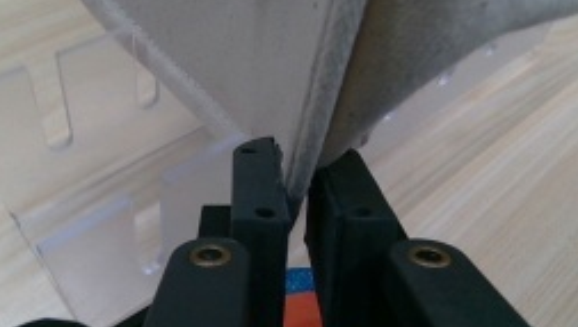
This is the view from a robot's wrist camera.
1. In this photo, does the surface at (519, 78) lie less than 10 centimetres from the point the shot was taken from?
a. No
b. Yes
a
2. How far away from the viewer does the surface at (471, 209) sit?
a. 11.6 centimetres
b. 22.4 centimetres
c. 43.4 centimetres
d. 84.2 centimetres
b
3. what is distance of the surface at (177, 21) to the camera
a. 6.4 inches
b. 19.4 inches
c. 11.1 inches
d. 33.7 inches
a
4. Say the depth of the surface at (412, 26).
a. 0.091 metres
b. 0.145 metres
a
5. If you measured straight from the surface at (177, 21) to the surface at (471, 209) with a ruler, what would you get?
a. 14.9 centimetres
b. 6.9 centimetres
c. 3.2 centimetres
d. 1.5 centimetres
a
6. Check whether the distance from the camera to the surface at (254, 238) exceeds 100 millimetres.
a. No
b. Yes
a
